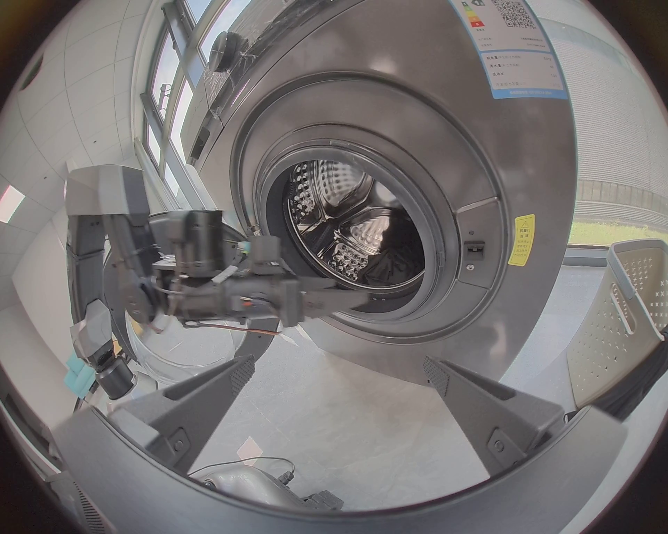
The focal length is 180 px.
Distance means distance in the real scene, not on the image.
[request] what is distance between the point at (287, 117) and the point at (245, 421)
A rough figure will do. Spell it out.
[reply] Eight hundred ninety-eight millimetres.
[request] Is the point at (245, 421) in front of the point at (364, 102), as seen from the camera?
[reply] Nope.
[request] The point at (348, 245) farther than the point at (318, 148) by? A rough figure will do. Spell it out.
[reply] Four hundred fifty-five millimetres.
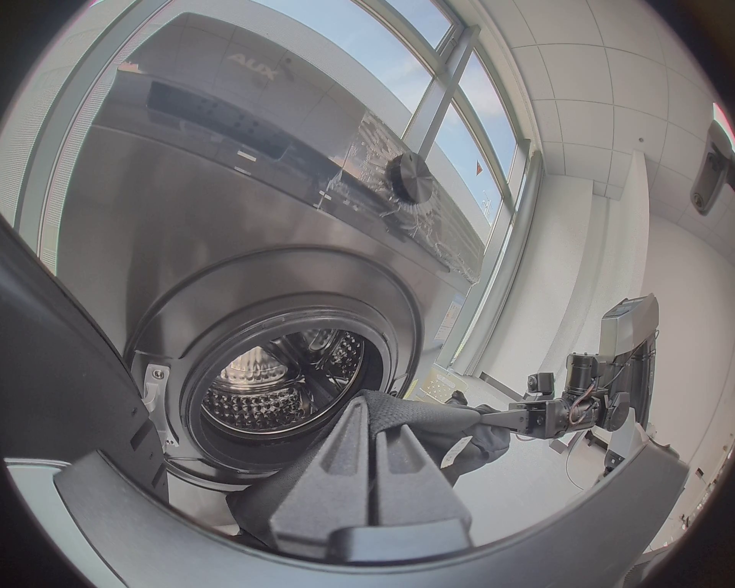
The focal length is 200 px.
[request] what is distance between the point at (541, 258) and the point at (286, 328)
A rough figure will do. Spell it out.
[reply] Two thousand six hundred twenty-four millimetres.
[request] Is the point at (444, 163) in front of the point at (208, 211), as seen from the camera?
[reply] Nope.
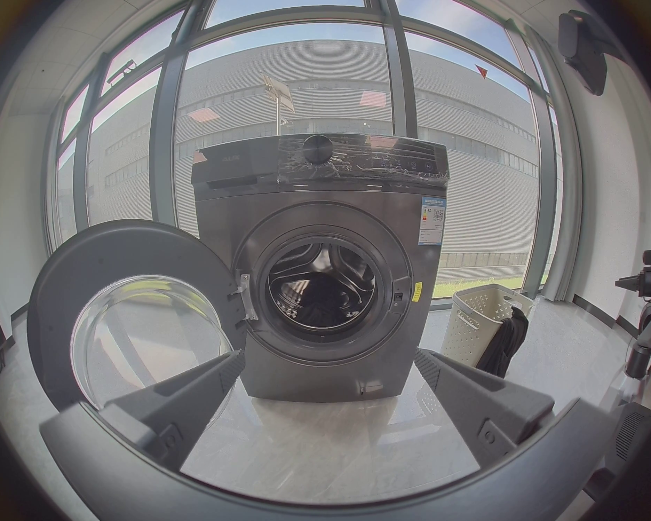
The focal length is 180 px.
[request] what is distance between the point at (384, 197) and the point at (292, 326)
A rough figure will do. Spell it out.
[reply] Four hundred thirty-six millimetres.
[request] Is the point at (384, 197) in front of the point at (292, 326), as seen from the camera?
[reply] Yep.
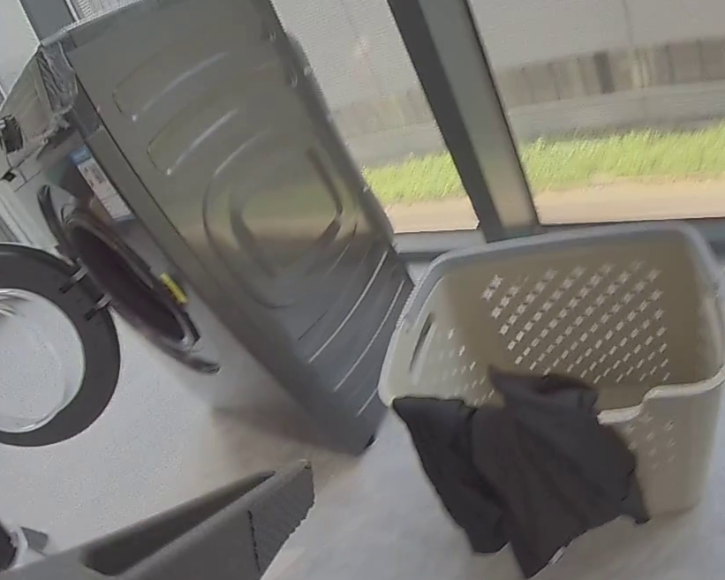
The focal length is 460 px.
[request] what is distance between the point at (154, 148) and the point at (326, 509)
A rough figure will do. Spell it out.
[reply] Six hundred ninety-two millimetres.
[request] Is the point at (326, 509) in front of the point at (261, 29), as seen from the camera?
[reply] Nope.
